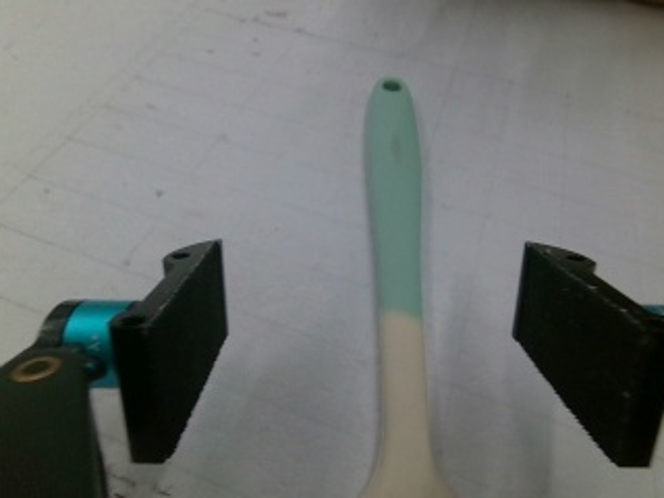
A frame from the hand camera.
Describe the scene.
Two black gripper jaws with blue parts are held open over a pale, marked surface. Between them lies a utensil with a green handle end and a cream lower part, running out of the bottom of the view.
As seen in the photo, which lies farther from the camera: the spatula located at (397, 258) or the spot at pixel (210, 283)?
The spatula located at (397, 258).
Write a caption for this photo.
An open black gripper hovers over a green and cream utensil on a pale surface.
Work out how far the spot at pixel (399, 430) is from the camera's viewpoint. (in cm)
10.5 cm.
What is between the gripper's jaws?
A long two-tone utensil lies on the surface between the two jaws.
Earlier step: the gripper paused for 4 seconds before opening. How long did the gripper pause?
4 seconds
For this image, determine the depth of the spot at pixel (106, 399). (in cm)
8.9 cm.
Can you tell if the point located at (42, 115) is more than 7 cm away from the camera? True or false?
True.
